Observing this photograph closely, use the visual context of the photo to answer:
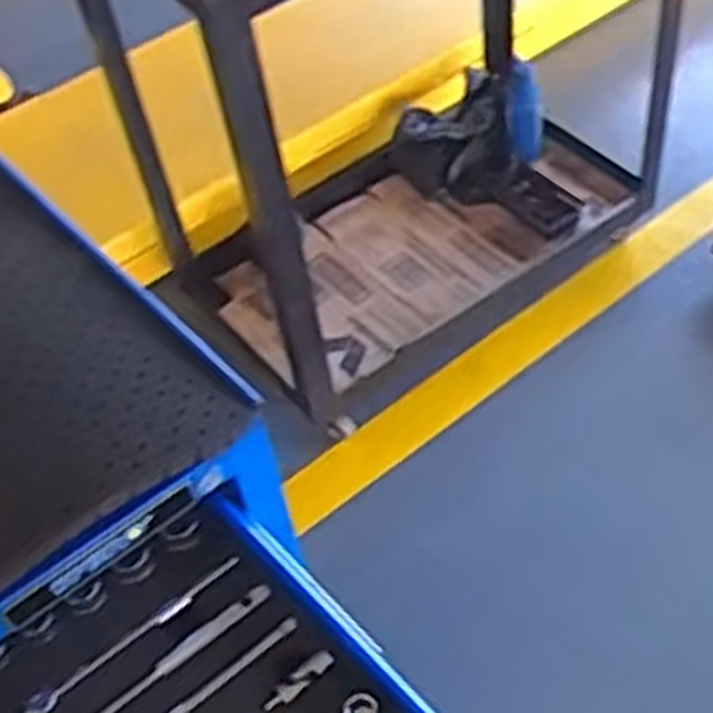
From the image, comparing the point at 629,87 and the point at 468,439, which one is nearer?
the point at 468,439

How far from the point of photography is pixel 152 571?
2.385ft

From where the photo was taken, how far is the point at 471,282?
2091mm

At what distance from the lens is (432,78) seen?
2.474m

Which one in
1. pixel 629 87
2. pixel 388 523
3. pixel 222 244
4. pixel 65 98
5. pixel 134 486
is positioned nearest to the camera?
pixel 134 486

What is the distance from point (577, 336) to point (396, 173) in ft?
1.768

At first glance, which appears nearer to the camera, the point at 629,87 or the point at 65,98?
the point at 65,98

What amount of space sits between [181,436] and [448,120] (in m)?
1.866

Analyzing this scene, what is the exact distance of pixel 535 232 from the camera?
2.185 m

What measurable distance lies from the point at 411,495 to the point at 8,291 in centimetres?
110.1

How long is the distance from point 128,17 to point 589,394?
113.1 centimetres

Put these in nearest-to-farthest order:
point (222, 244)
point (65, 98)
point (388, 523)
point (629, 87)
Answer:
point (388, 523)
point (222, 244)
point (65, 98)
point (629, 87)

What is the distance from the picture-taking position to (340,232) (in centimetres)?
225.5

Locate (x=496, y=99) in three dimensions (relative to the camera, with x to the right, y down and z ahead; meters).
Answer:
(0.307, -0.557, 2.387)

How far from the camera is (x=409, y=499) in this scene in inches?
72.39

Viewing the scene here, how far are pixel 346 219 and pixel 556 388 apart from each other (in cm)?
59.8

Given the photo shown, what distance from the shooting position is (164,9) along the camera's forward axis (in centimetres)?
220.8

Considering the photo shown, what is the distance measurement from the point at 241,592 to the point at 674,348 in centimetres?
147.9

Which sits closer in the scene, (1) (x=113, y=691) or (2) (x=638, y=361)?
(1) (x=113, y=691)

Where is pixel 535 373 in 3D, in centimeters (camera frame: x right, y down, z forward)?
(33.9, 3.2, 203.0)

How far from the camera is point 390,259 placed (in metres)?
2.142

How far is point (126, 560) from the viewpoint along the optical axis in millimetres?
701

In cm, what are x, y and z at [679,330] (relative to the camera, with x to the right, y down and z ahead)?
(62.0, -5.1, 204.6)
